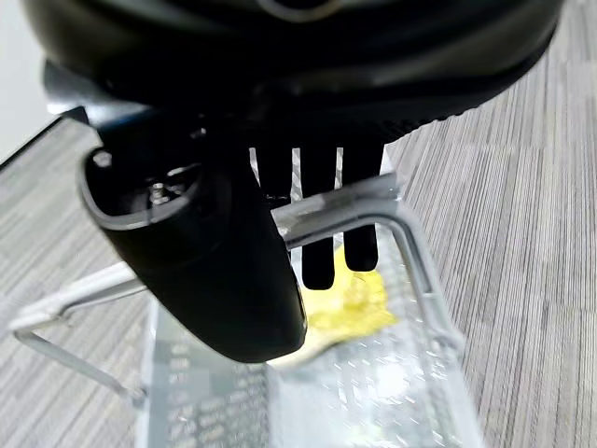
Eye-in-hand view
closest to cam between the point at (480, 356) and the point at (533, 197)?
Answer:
The point at (480, 356)
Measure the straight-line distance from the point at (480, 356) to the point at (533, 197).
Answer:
44.9 centimeters
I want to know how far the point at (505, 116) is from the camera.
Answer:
92.4 centimeters
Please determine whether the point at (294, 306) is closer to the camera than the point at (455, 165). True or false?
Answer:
True
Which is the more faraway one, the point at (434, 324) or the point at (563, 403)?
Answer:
The point at (563, 403)
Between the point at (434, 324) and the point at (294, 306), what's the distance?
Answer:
13.1 centimeters
